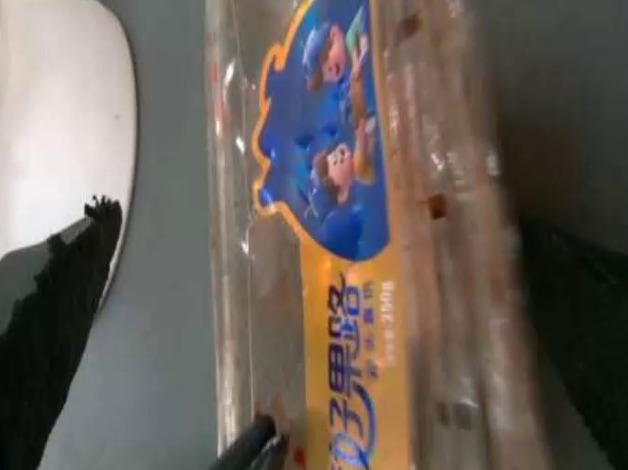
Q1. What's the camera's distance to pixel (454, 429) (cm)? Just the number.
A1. 10.2

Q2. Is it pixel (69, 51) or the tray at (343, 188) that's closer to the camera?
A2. tray at (343, 188)

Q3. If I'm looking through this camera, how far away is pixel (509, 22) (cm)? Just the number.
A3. 13.9

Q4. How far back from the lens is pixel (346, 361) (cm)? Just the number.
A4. 12.0

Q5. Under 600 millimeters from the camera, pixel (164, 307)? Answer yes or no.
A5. Yes

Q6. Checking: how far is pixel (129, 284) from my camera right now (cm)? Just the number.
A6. 27.4

